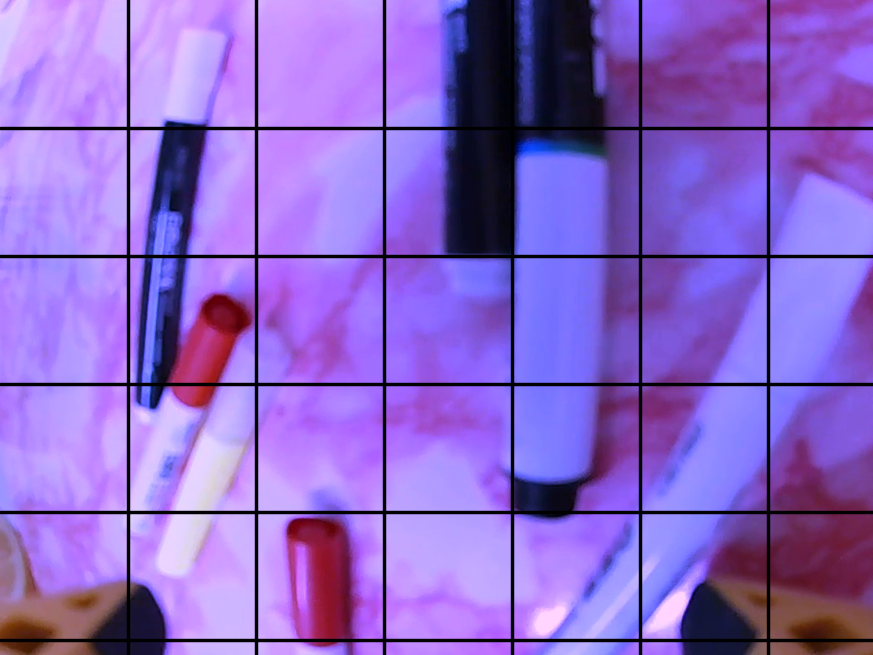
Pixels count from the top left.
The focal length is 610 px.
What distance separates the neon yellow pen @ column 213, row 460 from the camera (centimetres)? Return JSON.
{"answer_cm": 18.2}
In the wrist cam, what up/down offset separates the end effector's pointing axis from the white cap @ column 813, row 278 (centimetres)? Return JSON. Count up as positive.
{"up_cm": 5.9}
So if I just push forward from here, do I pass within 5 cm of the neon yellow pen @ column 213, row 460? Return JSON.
{"answer": false}
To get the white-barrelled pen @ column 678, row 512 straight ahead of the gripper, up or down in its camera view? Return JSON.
{"answer": "up"}
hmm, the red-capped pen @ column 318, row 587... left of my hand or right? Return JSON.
{"answer": "left"}
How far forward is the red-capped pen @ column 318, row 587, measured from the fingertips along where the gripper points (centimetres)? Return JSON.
{"answer_cm": 4.7}
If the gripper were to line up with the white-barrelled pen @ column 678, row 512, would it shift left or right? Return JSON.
{"answer": "right"}
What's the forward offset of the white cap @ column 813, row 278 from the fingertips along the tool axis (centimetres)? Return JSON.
{"answer_cm": 1.0}
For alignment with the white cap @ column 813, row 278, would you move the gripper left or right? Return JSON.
{"answer": "right"}
